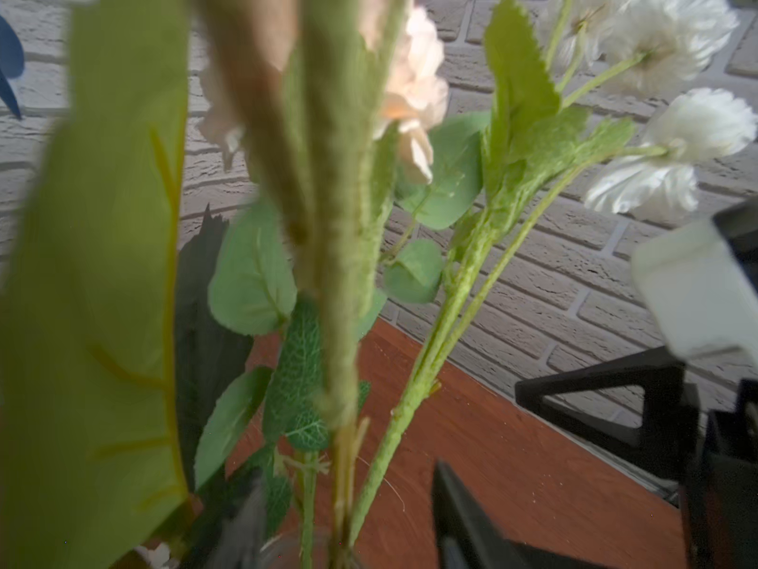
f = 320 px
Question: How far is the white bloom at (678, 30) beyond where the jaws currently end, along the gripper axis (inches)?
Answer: around 5.6 in

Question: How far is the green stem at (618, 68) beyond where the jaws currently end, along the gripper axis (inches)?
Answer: around 6.1 in

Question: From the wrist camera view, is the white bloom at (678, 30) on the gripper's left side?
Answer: no

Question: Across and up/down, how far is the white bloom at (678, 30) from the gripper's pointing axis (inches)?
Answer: 6.8 in right, then 5.1 in up

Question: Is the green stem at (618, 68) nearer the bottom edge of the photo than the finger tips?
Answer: no

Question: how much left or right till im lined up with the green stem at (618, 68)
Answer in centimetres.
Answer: 15.7 cm right

